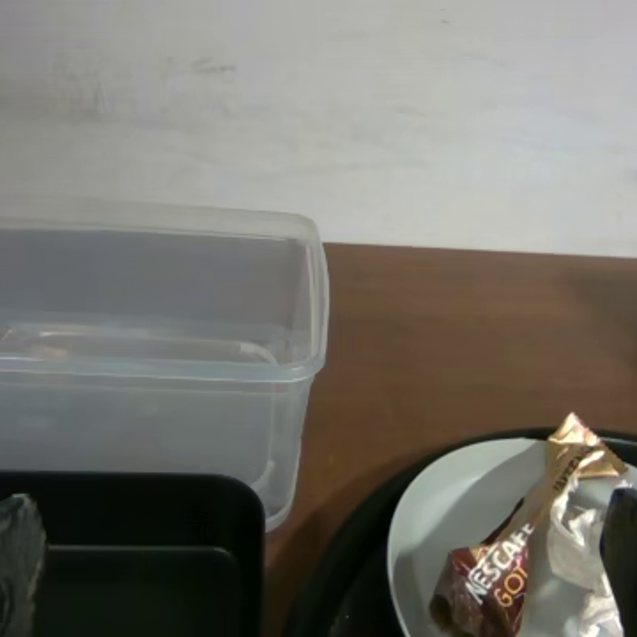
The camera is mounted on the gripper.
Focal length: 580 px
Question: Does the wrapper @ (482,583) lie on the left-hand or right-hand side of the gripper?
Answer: Right.

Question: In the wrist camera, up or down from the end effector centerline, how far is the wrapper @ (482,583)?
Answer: Down: 0.132 m.

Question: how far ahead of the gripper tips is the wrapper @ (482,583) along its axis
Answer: 0.096 m.

